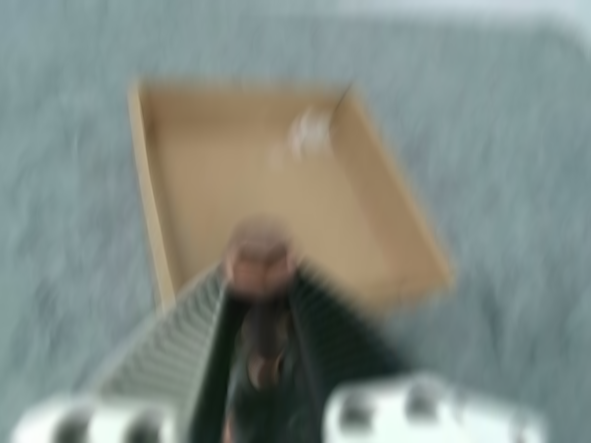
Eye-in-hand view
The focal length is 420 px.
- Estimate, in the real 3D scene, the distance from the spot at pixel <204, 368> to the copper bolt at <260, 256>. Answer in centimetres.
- 3.2 cm
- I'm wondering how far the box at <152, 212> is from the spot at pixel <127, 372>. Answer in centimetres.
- 11.8 cm
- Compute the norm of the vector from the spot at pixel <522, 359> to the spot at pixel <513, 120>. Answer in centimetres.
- 25.3 cm
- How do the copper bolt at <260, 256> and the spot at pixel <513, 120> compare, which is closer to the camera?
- the copper bolt at <260, 256>
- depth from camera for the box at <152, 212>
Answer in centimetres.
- 19.3 cm
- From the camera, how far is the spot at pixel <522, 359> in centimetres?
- 25.8 cm
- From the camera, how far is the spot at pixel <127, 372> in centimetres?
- 8.4 cm
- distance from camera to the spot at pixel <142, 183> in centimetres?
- 20.1 cm
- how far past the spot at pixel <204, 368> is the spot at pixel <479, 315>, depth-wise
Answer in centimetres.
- 18.2 cm
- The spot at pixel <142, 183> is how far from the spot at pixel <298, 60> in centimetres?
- 22.4 cm
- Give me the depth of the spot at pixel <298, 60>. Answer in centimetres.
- 37.0 cm
